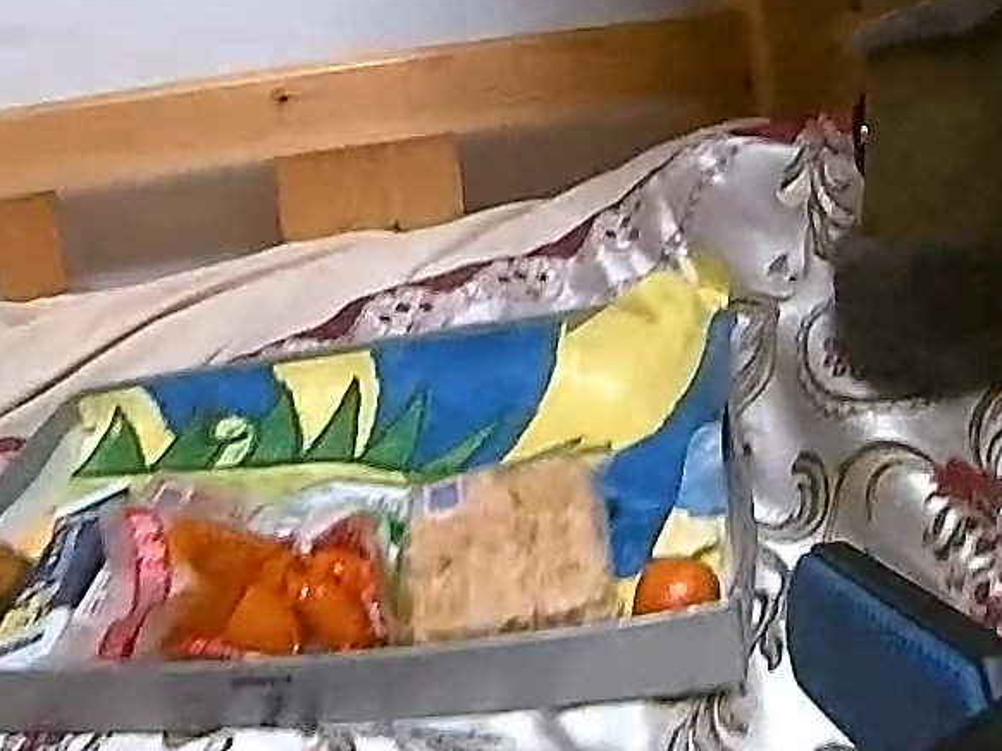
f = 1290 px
Question: Suppose the small round orange fruit near 680,586 stays put and the pale beige crispy square is blown toward it. Would the pale beige crispy square drift to the right in the photo?
A. yes
B. no
Answer: A.

Question: If one person said the pale beige crispy square is left of the small round orange fruit near 680,586 and another said the small round orange fruit near 680,586 is left of the pale beige crispy square, which claim would be right, the second claim or the first claim?
A. the second claim
B. the first claim
Answer: B.

